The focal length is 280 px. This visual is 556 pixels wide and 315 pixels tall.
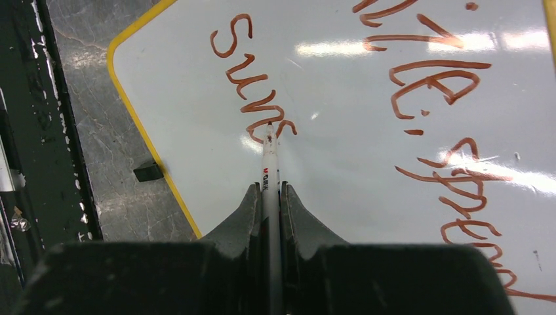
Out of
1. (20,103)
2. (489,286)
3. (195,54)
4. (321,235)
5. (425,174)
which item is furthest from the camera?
(20,103)

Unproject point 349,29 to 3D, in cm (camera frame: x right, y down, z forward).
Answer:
(4.2, -7.5, 16.3)

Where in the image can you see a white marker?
[269, 168]

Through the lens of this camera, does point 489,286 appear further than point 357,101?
No

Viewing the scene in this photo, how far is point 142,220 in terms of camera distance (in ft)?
0.92

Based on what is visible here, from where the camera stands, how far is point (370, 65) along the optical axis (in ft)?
0.54

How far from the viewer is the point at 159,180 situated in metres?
0.28

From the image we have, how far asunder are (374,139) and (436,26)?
2.73 inches

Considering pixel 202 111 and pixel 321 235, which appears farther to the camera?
pixel 202 111

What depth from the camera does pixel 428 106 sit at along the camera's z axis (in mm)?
163

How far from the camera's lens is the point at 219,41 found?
0.19m

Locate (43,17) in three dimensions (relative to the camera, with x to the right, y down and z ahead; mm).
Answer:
(-199, -121, 240)

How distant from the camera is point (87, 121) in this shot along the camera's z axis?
0.843 feet

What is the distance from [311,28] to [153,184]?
206 millimetres

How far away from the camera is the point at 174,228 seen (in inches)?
11.36

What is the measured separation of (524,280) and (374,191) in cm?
10.7

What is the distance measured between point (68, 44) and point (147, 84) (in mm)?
93

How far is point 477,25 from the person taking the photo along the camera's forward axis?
14.1 centimetres
